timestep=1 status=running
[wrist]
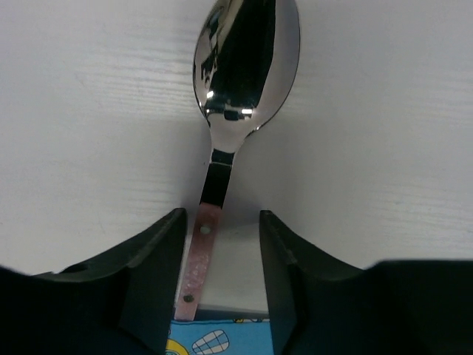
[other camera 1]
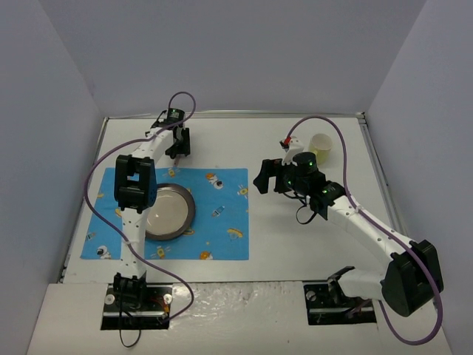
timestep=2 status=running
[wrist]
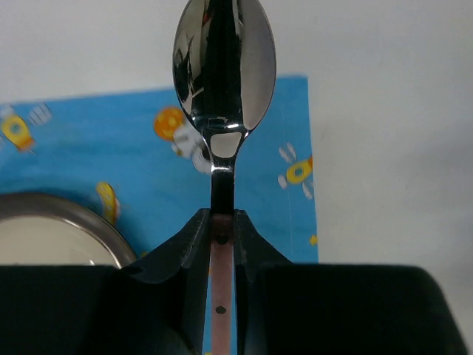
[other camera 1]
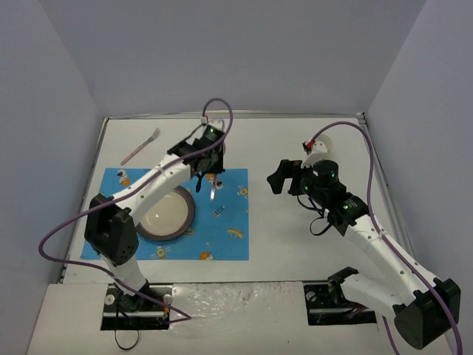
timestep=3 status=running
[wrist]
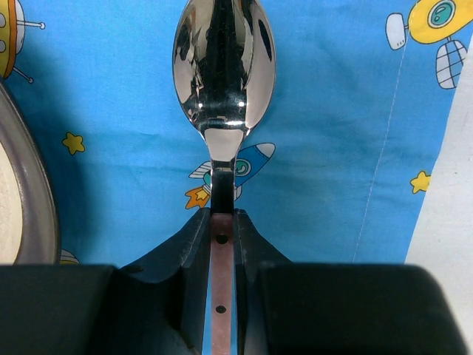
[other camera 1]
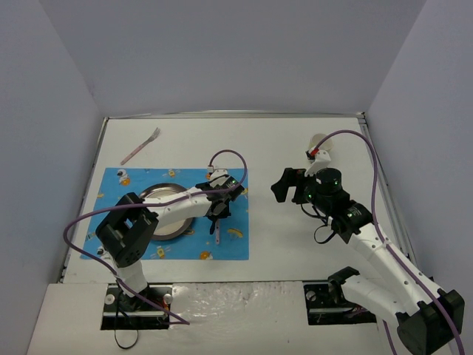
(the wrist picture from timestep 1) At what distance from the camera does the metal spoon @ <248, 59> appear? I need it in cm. Estimated at 11.0 centimeters.
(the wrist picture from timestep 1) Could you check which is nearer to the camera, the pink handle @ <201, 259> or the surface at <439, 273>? That's the surface at <439, 273>.
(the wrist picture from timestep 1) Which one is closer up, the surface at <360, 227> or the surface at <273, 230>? Looks like the surface at <273, 230>.
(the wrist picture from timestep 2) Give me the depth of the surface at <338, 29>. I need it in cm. 29.9 centimeters.
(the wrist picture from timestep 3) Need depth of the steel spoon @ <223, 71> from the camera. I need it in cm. Approximately 10.7 centimeters.
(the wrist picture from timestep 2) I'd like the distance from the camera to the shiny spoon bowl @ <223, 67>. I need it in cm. It's about 10.8 centimeters away.
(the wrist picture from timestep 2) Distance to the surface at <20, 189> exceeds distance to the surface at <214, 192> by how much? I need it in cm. Looks like 14.9 centimeters.
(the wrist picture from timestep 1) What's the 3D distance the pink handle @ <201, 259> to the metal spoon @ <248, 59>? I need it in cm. It comes to 10.3 centimeters.
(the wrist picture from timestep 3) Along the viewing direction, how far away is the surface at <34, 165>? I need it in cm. Its depth is about 13.0 centimeters.
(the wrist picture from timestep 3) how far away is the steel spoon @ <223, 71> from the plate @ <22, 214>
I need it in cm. Around 12.8 centimeters, point to point.
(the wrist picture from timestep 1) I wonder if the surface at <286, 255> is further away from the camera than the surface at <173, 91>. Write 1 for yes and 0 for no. 0
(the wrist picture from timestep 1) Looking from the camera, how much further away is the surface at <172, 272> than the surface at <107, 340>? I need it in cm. Roughly 5.4 centimeters farther from the camera.
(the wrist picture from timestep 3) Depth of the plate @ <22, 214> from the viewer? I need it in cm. The depth is 14.9 centimeters.
